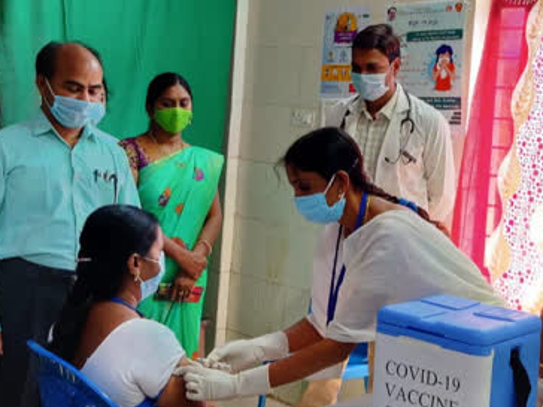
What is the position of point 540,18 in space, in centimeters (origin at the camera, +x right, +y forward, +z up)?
(100, 307, 68)

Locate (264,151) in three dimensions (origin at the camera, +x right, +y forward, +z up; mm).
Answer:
(-31, 4278, 261)

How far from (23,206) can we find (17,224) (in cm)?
5

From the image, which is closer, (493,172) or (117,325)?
(117,325)

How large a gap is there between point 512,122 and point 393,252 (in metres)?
1.61

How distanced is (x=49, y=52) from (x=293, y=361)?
1.35m

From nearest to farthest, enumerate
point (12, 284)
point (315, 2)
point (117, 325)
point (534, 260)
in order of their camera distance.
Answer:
point (117, 325)
point (12, 284)
point (534, 260)
point (315, 2)

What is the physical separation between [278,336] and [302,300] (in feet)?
6.69

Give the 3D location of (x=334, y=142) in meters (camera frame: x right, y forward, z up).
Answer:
(0.15, 1.95, 0.14)

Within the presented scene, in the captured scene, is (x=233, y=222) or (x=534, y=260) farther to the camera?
(x=233, y=222)

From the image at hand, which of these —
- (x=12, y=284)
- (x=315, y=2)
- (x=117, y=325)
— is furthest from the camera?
(x=315, y=2)

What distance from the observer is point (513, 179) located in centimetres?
314

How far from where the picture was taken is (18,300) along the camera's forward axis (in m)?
2.55

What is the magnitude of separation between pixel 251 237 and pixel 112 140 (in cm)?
165

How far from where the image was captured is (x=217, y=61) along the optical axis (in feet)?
13.8

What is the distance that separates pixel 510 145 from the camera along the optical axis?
322cm

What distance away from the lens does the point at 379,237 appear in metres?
1.84

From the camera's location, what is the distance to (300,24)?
4091 mm

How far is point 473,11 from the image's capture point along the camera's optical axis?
3.34m

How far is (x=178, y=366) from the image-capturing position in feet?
5.84

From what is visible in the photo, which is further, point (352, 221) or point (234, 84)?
point (234, 84)

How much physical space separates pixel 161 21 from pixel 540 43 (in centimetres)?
178

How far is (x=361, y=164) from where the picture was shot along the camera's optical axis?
1.98 meters
